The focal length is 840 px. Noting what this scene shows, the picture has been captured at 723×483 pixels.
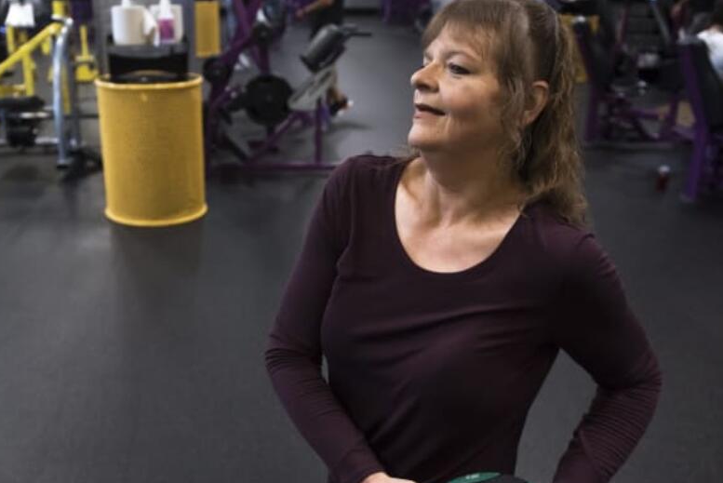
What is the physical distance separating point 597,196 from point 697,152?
579 millimetres

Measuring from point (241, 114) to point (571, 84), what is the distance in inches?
259

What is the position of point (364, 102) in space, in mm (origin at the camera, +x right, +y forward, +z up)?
(17, 7871, 1281)

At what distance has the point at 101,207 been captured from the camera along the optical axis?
450cm

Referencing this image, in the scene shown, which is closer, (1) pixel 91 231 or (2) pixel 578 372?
(2) pixel 578 372

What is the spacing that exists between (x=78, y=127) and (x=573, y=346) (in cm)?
511

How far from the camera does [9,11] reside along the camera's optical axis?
5139 millimetres

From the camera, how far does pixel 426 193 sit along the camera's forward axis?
107cm

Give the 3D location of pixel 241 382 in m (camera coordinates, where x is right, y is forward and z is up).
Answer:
(-0.39, 2.65, -0.46)

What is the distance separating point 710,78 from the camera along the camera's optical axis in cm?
467

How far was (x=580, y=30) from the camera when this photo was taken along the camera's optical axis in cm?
559

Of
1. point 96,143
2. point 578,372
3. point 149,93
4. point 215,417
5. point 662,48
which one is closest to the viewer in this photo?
point 215,417

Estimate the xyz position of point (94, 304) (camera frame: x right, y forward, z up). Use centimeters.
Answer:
(-105, 321, -25)

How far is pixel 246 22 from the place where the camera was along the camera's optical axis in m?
5.60

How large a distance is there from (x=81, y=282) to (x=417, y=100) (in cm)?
277

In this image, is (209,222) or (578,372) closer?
(578,372)

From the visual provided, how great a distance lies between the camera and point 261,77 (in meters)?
5.15

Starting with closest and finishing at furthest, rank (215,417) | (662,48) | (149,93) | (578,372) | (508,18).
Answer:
(508,18)
(215,417)
(578,372)
(149,93)
(662,48)

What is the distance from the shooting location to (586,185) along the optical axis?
17.9ft

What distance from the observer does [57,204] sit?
4544 millimetres

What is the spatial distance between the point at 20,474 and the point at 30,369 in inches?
24.5

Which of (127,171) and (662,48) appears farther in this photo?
(662,48)

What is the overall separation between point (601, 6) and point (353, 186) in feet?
18.2
